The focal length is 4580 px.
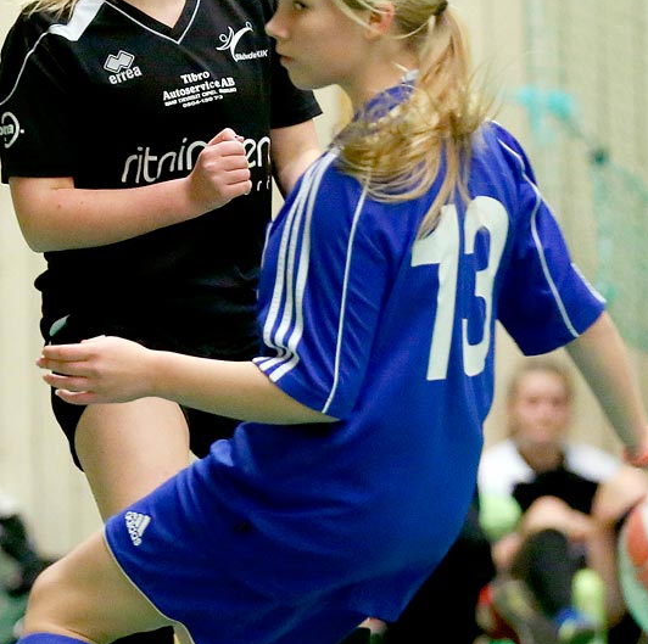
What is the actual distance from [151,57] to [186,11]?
7.7 inches

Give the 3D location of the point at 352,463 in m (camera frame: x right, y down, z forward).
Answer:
(0.04, 0.18, 5.73)

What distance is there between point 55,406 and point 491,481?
396 inches

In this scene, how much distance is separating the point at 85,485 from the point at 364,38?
40.3 feet

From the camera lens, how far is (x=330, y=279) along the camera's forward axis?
18.6 feet

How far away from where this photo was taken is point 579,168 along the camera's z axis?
17768mm

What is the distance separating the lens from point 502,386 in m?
18.5

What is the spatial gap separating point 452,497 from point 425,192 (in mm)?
408

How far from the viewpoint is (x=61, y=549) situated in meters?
17.6

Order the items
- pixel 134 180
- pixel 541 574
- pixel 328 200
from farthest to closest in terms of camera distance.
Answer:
pixel 541 574 → pixel 134 180 → pixel 328 200

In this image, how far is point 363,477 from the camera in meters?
5.73

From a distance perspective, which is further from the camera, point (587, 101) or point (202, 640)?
point (587, 101)

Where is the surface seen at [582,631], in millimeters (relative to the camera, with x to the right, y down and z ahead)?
(920, 1100, 16254)

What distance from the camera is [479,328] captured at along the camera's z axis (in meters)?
5.92

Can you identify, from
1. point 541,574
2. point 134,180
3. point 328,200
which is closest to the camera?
point 328,200

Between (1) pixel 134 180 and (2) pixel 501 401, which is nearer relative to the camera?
(1) pixel 134 180

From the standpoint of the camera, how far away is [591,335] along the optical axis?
6319 millimetres

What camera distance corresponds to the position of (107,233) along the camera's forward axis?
6975mm

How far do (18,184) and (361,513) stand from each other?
1612 millimetres

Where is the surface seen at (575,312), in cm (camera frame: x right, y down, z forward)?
(34, -1, 625)

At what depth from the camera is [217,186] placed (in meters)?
6.45

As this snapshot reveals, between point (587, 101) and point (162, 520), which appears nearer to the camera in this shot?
point (162, 520)

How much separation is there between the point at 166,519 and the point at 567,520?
10987 mm
